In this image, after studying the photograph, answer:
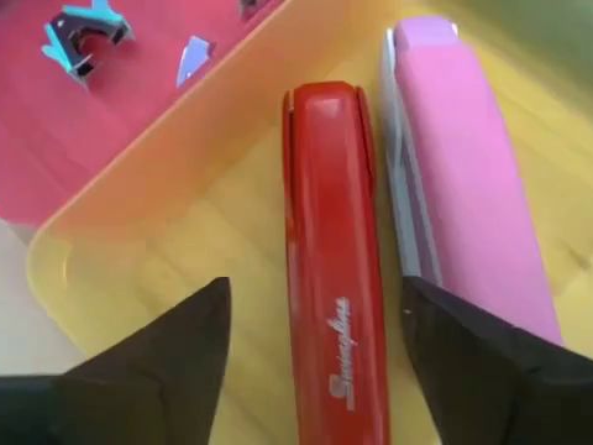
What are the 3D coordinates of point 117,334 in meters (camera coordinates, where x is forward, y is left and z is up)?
(0.170, 0.078, -0.049)

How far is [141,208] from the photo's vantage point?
7.33 inches

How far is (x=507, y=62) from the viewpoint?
0.22 meters

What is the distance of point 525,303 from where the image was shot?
12.4 cm

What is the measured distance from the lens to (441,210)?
0.481 ft

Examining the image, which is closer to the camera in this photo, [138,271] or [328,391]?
[328,391]

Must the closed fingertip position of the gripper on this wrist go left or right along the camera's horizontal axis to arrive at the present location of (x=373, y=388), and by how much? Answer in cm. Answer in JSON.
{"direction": "right", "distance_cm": 2.0}

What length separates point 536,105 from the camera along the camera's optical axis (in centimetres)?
21.7

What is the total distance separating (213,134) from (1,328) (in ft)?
0.51

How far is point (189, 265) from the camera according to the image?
0.21 metres

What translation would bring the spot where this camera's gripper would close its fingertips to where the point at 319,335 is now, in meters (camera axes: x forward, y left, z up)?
(0.032, -0.002, -0.020)

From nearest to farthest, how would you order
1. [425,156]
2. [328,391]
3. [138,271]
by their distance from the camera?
[328,391] → [425,156] → [138,271]

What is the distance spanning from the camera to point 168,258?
0.691 ft

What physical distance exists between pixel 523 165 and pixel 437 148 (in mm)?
88

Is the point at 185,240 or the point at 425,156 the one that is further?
the point at 185,240

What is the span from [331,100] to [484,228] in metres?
0.08

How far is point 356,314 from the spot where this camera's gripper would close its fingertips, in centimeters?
3.8

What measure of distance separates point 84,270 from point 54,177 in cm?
8.4

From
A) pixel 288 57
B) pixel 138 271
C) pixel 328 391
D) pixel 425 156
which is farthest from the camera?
pixel 138 271

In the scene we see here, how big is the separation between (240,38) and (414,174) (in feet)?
0.30

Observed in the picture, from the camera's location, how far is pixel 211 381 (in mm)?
85

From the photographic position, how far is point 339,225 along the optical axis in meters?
0.15

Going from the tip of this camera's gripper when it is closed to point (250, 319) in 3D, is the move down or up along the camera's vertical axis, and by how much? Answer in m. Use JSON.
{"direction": "down", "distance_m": 0.030}

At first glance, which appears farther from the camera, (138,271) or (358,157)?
(138,271)

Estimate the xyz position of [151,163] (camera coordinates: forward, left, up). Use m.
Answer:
(0.169, 0.062, 0.025)

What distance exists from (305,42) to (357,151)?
0.210ft

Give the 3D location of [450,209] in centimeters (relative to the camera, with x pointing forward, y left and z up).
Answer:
(14.3, -5.4, 0.5)
